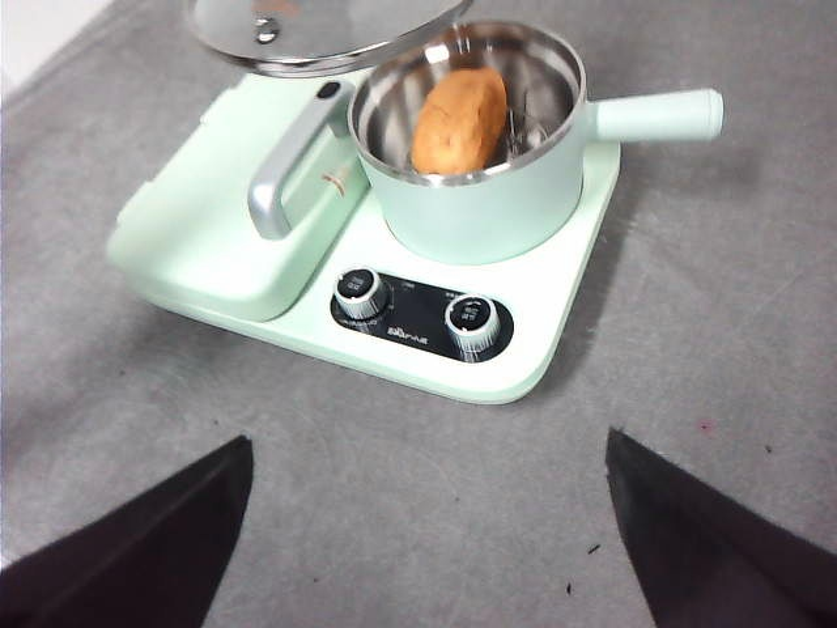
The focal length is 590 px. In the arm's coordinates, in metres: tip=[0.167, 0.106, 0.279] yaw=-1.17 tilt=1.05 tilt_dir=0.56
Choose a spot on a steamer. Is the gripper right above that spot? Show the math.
Steamer: at (479, 198)
Spot straight below the gripper: below the image
Error right in the image ≈ -0.005 m
Error up in the image ≈ 0.224 m
Image right, in the arm's axes = (cos(yaw), sin(yaw)) = (cos(-1.17), sin(-1.17)) = (0.390, -0.921)
Image up, in the arm's axes = (-sin(yaw), cos(yaw)) = (0.921, 0.390)
Move = error right × image right + error up × image up = -0.005 × (0.390, -0.921) + 0.224 × (0.921, 0.390) = (0.204, 0.092) m
New position = tip + move = (0.167, 0.106) + (0.204, 0.092) = (0.371, 0.198) m
Distance to move = √(0.204² + 0.092²) = 0.224 m
Lined up (within 0.02 m)? 0.224 ≥ 0.02, so no
